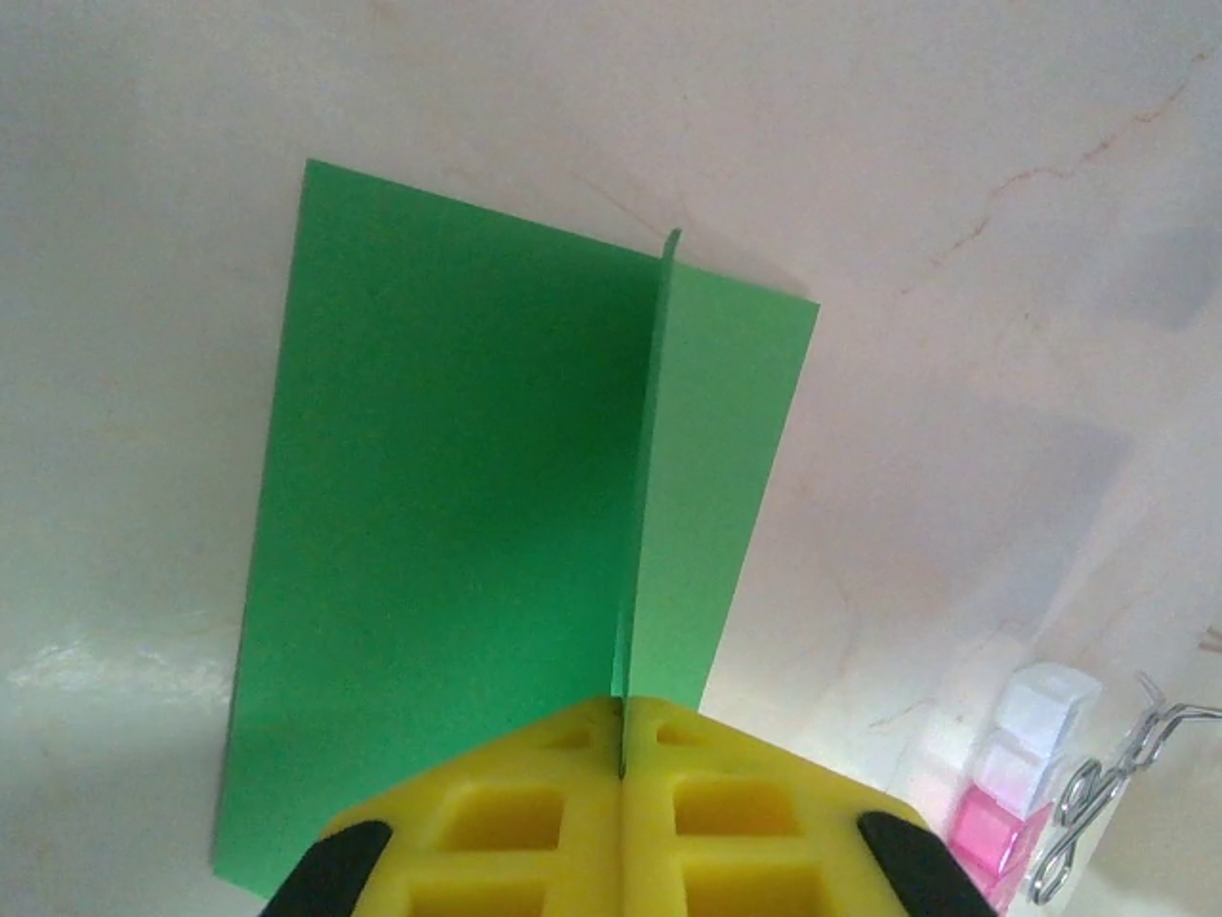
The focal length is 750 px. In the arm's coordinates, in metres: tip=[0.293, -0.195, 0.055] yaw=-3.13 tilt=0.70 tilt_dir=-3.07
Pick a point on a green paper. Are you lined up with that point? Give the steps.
Green paper: pixel (464, 514)
Where the gripper would land if it went straight down: (475, 609)
Error right in the picture ≈ 0.000 m
Error up in the picture ≈ 0.017 m
Picture right, in the arm's axes = (cos(yaw), sin(yaw)) = (cos(-3.13), sin(-3.13)) = (-1.000, -0.012)
Picture up, in the arm's axes = (-sin(yaw), cos(yaw)) = (0.012, -1.000)
Move = error right × picture right + error up × picture up = 0.000 × (-1.000, -0.012) + 0.017 × (0.012, -1.000) = (0.000, -0.017) m
New position = tip + move = (0.293, -0.195) + (0.000, -0.017) = (0.293, -0.212) m
Distance to move = √(0.000² + (-0.017)²) = 0.017 m
Lined up (within 0.02 m)? 0.017 < 0.02, so yes
